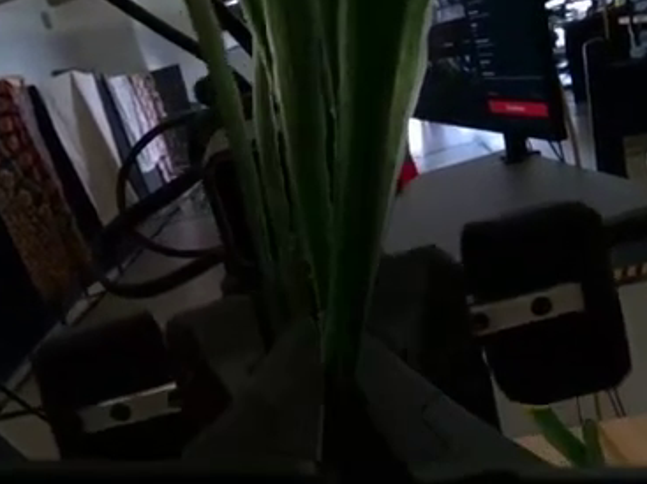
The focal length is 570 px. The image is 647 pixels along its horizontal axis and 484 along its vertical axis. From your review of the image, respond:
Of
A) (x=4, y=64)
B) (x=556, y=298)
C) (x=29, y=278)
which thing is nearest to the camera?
(x=556, y=298)

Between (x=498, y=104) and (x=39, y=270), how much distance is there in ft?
10.862

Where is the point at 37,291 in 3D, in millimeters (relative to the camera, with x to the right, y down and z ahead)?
(-1799, 311, 3454)

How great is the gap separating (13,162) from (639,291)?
3468 mm

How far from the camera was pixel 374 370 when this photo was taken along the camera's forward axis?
0.273 ft

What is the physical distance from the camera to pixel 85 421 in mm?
188

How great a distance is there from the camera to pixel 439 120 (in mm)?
1238

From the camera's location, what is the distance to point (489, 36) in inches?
36.20

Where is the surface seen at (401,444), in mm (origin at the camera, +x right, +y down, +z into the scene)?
(8, 22, 64)

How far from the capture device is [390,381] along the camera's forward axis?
0.261ft

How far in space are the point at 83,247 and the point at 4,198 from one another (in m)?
0.756

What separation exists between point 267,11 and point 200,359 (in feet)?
0.370

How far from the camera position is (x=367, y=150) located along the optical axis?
81mm

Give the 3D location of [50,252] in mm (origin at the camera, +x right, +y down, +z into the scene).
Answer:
(-1801, 70, 3625)

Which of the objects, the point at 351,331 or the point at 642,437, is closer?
the point at 351,331

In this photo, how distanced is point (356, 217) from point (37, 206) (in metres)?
3.971

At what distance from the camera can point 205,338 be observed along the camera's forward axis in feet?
0.554

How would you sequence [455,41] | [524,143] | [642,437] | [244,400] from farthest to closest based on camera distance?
[524,143] > [455,41] > [642,437] > [244,400]

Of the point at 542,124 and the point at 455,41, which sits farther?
the point at 455,41

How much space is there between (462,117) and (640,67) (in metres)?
3.243

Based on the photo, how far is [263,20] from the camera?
0.084 meters

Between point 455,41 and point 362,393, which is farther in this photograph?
point 455,41

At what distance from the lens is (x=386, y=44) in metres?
0.076
